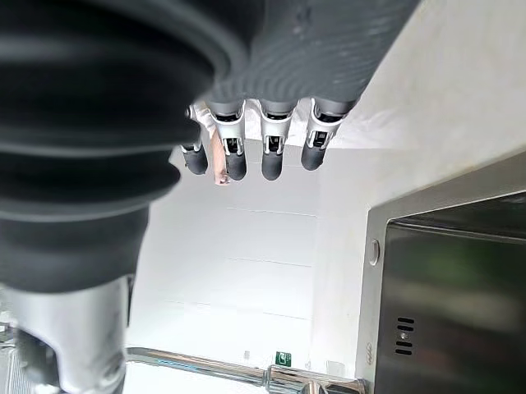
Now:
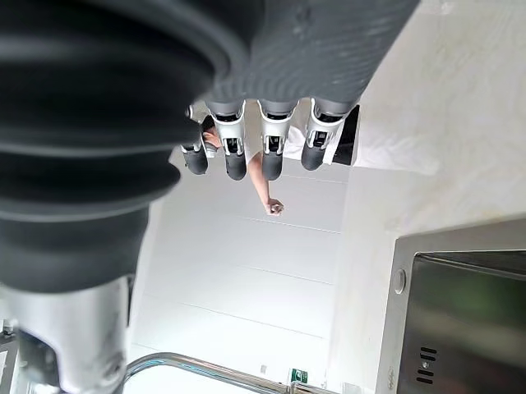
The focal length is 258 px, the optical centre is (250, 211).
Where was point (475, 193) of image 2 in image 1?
[446, 147]
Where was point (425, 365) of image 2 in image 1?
[403, 336]
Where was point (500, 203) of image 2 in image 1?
[473, 152]
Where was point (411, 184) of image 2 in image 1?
[382, 152]
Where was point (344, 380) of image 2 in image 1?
[328, 358]
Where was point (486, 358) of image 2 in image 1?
[464, 325]
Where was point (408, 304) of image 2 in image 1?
[383, 276]
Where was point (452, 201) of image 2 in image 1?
[422, 161]
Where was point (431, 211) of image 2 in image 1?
[401, 175]
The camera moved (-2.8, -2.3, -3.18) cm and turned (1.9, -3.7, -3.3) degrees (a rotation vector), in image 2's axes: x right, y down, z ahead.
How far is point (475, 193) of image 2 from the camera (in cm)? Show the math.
Match in image 1: (446, 147)
Lens distortion: small
With the camera's turn undone = (446, 147) rotated by (-1.9, 3.7, 3.3) degrees = (475, 165)
Parallax in y = 165 - 193 = -28 px
Pixels from centre = 165 - 211 = -46 px
Depth = (focal length * move down - pixels from centre * move ahead) / parallax = (258 * (-2.3) - (-46) * (-3.18)) / (-28) = (-593.4 - 146.28) / (-28) = -739.68 / (-28) = 26.4 cm
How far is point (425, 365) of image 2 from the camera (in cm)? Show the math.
Match in image 1: (403, 336)
Lens distortion: small
With the camera's turn undone = (403, 336) rotated by (-1.9, 3.7, 3.3) degrees = (421, 362)
Parallax in x = 421 - 425 = -4 px, too small to triangulate
Depth ≈ 36.4 cm
